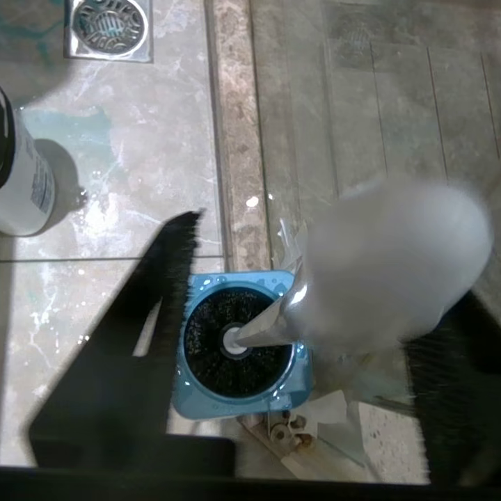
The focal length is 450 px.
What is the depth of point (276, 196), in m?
0.487
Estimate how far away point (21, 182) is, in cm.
37.5
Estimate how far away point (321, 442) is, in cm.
37.2
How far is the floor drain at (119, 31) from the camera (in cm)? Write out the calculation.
Actual span ~ 10.1 cm
Endpoints: (65, 31), (152, 31)
Apparent span = 152 - 65 = 87 px
Depth = focal length * actual span / apparent span = 450 * 10.1 / 87 = 52.2 cm
